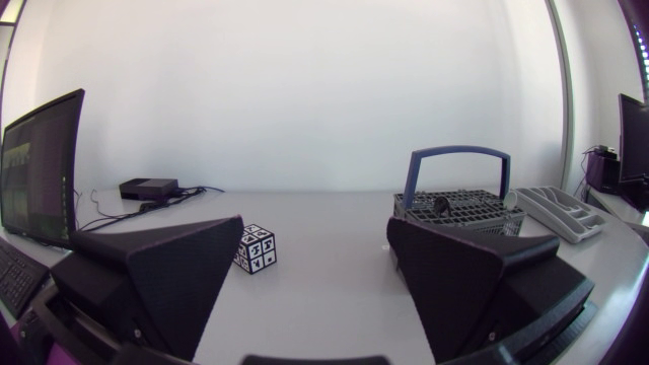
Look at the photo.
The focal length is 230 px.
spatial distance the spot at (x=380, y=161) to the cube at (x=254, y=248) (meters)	0.583
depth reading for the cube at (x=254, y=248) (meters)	0.352
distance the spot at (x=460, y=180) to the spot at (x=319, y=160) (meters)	0.590
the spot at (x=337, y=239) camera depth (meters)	0.478
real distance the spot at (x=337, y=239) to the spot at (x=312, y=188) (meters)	0.361
